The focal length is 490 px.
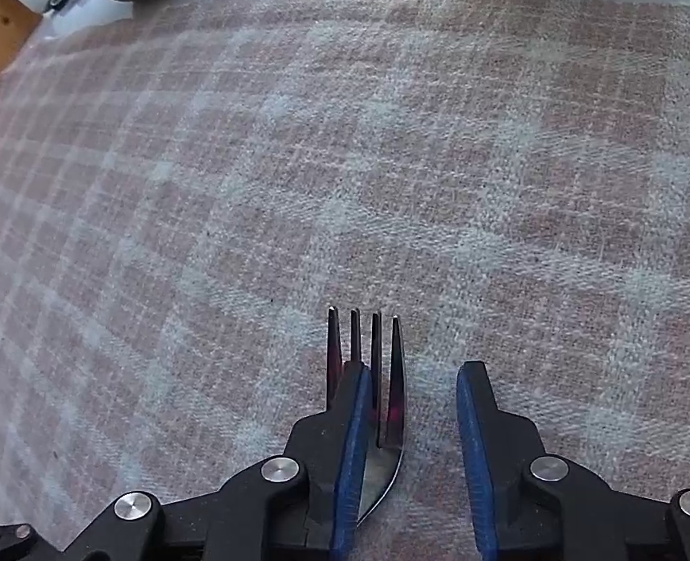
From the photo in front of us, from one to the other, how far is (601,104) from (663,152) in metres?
0.025

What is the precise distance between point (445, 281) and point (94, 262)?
0.164 metres

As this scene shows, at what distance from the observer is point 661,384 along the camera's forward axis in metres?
0.103

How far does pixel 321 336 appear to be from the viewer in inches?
5.81

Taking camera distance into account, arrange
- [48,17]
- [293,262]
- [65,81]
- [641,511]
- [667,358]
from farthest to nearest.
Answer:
[48,17] > [65,81] > [293,262] > [667,358] > [641,511]

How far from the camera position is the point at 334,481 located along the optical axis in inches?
3.18

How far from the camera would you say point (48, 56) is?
33.9cm

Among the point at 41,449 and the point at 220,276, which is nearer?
the point at 220,276

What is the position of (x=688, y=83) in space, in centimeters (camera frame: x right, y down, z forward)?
(10.8, -6.3, 11.8)

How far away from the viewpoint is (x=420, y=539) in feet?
0.387

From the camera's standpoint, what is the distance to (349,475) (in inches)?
3.28

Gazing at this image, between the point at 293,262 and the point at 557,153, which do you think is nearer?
the point at 557,153

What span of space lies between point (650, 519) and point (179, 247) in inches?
6.92

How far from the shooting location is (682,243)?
4.29 inches

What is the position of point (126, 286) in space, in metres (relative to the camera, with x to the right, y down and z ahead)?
(-0.093, 0.004, 0.193)

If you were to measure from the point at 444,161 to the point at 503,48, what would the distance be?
49 mm

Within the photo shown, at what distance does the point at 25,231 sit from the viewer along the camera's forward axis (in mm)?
252

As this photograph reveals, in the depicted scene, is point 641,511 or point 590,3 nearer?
point 641,511

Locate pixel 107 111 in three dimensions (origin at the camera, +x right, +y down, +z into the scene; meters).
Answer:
(-0.140, -0.094, 0.247)

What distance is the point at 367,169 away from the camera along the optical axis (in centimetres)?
15.8

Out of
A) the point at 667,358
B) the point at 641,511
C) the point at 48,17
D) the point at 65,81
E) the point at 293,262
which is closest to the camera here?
the point at 641,511

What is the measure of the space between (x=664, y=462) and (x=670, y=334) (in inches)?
1.32
